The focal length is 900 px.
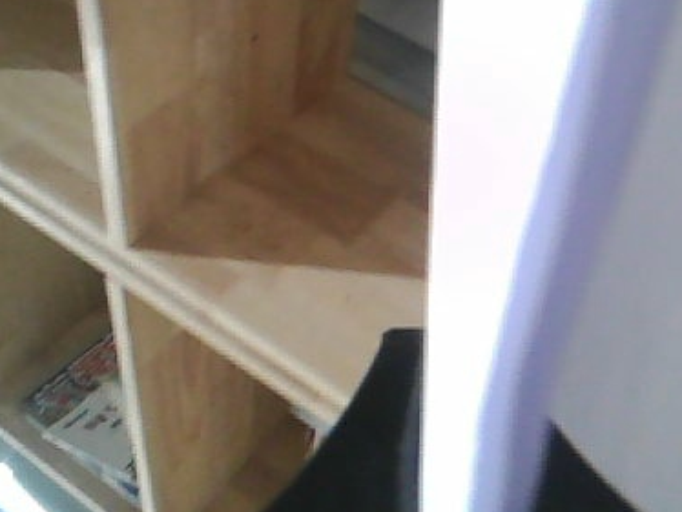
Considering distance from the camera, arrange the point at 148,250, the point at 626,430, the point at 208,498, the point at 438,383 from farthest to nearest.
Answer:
the point at 208,498
the point at 148,250
the point at 626,430
the point at 438,383

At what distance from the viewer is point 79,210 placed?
727 millimetres

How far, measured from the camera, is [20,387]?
1.243m

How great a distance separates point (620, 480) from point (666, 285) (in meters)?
0.048

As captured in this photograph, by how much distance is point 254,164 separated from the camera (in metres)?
0.767

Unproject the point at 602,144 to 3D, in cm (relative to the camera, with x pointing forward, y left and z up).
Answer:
(7.6, -2.3, 1.0)

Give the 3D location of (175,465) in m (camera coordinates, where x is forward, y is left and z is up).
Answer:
(1.021, 0.174, -0.222)

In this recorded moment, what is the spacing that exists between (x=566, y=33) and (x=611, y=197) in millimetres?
137

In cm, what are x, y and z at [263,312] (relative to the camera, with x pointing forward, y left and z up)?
(68.0, 5.6, -4.1)

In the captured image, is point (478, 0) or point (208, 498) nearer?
point (478, 0)

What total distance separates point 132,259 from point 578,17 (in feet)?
2.193

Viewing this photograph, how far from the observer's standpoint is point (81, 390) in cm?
122.1

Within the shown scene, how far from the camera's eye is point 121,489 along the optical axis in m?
1.121

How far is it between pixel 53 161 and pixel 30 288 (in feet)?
1.543

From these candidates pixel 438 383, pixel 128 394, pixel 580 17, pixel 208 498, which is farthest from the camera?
pixel 208 498

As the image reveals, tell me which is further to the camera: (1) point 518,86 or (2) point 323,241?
(2) point 323,241

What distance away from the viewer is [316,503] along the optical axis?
7.9 centimetres

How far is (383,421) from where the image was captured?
9.2cm

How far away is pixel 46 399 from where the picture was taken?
1.219 meters

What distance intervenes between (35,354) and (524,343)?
1.261 metres

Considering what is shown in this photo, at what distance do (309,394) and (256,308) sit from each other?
75mm

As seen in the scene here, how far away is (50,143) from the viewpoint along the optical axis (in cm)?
76.6
